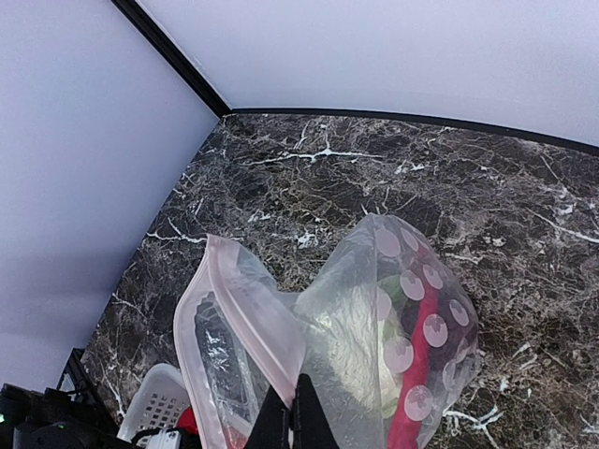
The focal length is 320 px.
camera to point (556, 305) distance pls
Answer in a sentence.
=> It's roughly 25.8 centimetres from the lens.
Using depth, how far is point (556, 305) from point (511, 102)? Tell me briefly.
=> Estimated: 28.0 centimetres.
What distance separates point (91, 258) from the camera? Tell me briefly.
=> Roughly 63.1 centimetres from the viewpoint.
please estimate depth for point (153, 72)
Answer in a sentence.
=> The depth is 64.1 centimetres.
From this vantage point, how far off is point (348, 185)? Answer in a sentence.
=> The camera is 47.3 centimetres from point (348, 185).
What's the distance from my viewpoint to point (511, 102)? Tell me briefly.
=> Estimated at 35.7 centimetres.
